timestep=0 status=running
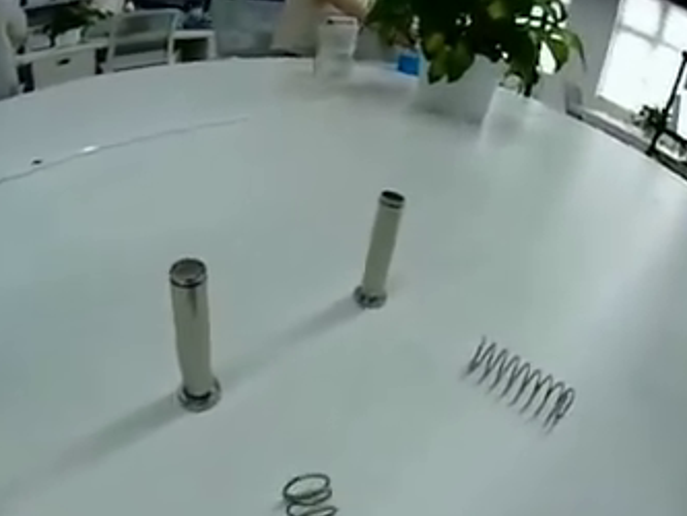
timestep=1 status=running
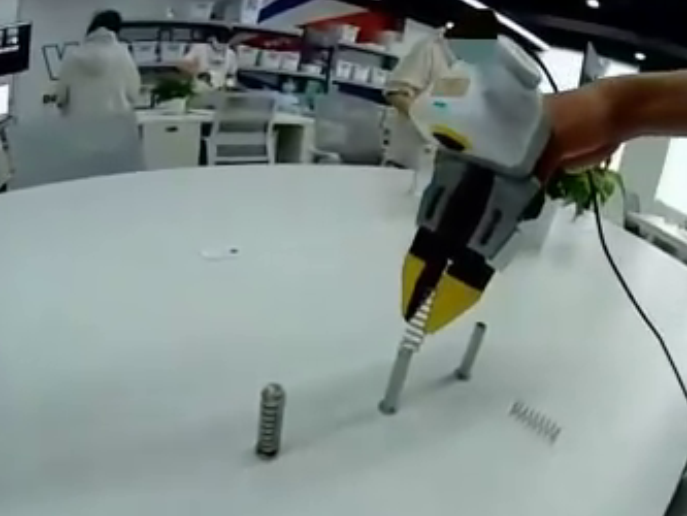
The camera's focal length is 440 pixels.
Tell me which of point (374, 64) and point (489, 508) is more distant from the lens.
Point (374, 64)
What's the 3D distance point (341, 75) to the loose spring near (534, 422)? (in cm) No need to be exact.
Around 593 centimetres
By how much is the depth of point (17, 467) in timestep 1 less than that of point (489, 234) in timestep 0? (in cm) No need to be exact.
12 centimetres
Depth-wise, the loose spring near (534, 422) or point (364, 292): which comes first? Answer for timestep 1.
The loose spring near (534, 422)
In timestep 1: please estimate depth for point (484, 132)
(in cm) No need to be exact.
Around 24 centimetres
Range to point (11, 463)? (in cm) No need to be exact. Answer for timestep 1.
Around 21 centimetres
